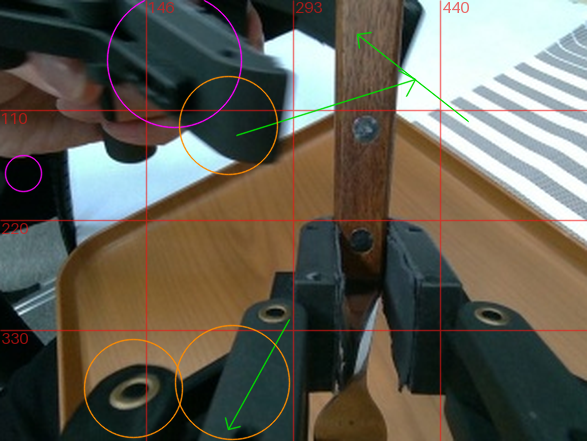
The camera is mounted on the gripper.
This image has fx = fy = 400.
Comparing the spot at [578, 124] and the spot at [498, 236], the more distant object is the spot at [578, 124].
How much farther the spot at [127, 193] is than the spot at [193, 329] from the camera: 11.0 cm.
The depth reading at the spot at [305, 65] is 42.4 cm.
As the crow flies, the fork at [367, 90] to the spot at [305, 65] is 37.3 cm.
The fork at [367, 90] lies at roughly 7.8 cm from the camera.
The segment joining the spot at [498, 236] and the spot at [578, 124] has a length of 12.1 cm.
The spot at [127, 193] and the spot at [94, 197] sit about 3.3 cm from each other.
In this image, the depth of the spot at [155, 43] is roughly 8.4 cm.
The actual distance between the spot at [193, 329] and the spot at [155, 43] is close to 18.2 cm.
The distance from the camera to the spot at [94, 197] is 35.3 cm.
